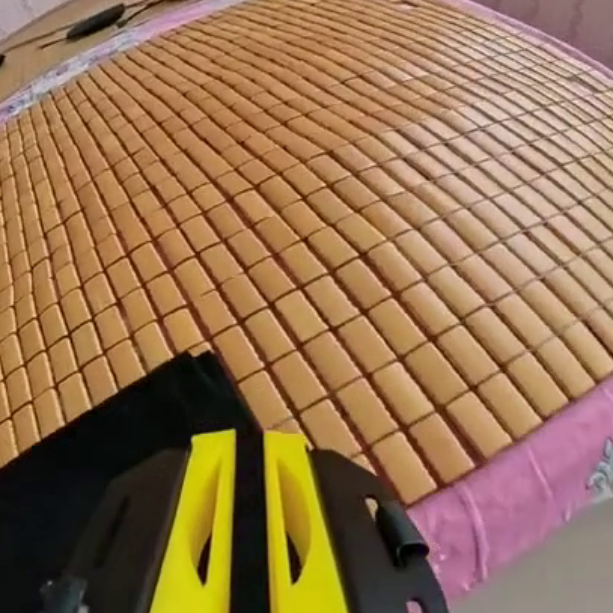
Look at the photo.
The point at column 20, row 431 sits 25 cm from the camera.
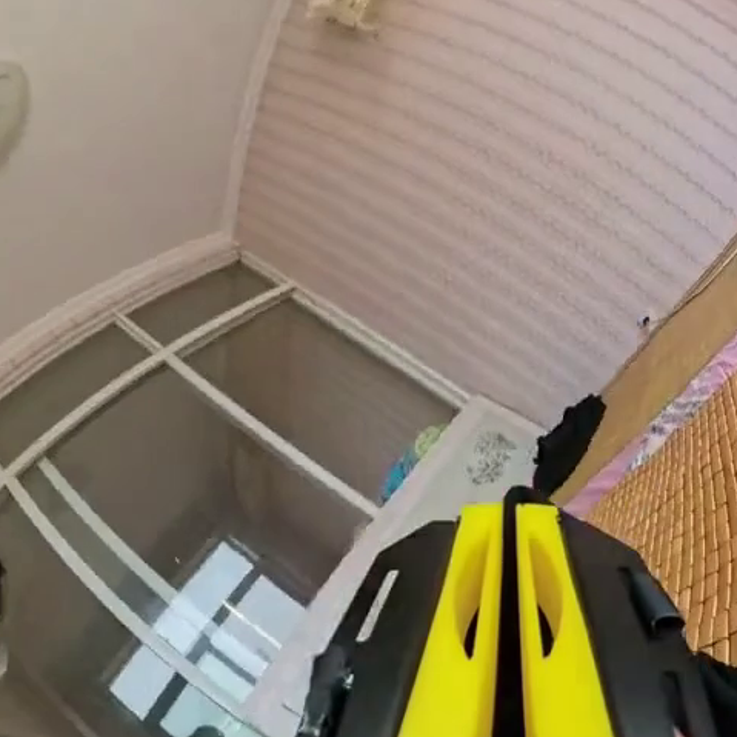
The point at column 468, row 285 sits 210 cm from the camera.
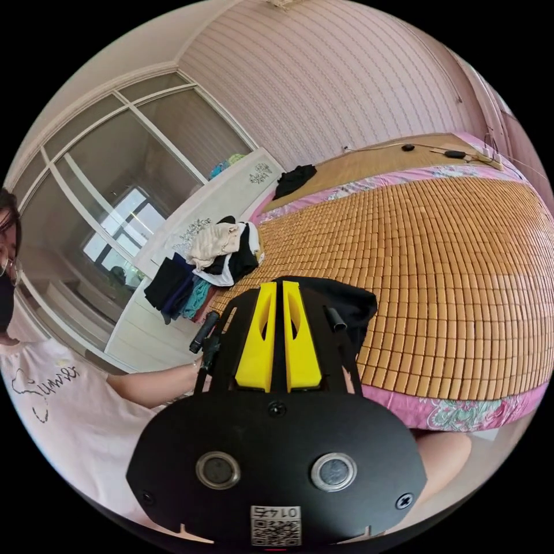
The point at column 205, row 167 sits 132 cm from the camera.
